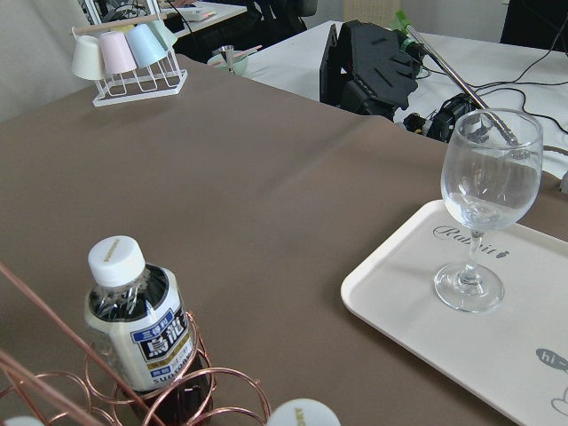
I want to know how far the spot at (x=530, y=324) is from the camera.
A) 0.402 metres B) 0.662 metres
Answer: A)
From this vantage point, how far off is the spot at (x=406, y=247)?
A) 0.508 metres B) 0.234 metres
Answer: A)
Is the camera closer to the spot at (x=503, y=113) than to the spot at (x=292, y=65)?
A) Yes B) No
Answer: A)
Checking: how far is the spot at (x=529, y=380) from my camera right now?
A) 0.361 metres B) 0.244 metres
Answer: A)
